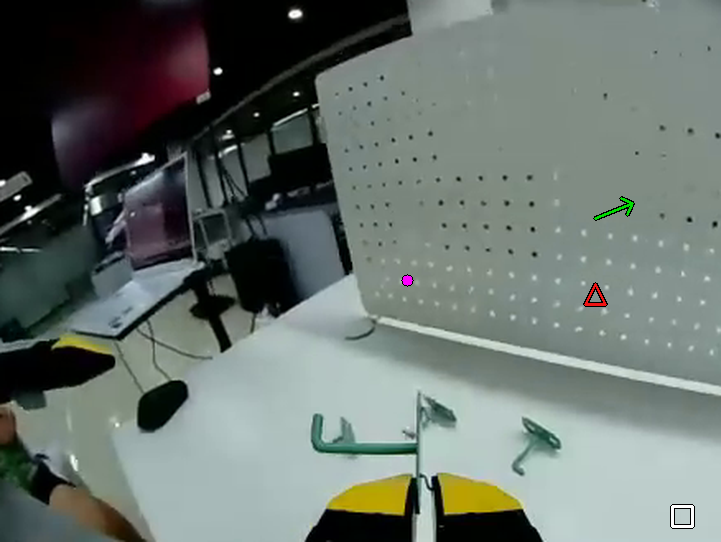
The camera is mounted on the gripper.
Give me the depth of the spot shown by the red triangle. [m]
around 0.283 metres
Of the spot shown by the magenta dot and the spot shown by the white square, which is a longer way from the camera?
the spot shown by the magenta dot
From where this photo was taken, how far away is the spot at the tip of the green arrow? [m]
around 0.229 metres
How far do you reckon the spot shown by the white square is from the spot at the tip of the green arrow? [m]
around 0.266 metres
